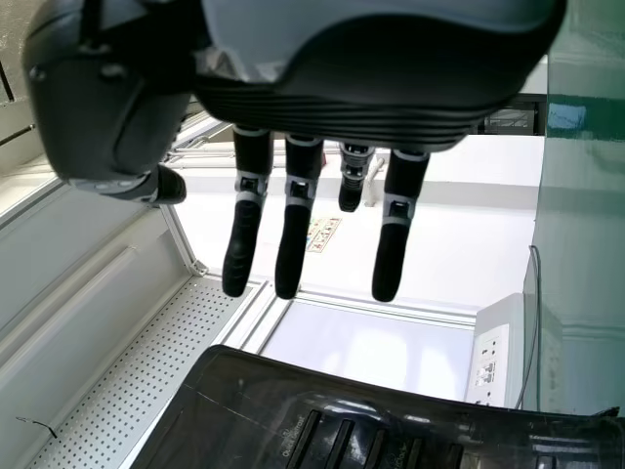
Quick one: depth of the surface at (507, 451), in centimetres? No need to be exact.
13 cm
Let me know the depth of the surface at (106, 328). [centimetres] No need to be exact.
81 cm
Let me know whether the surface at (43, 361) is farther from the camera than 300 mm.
Yep
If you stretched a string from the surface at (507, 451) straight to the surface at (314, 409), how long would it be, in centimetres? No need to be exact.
10 cm
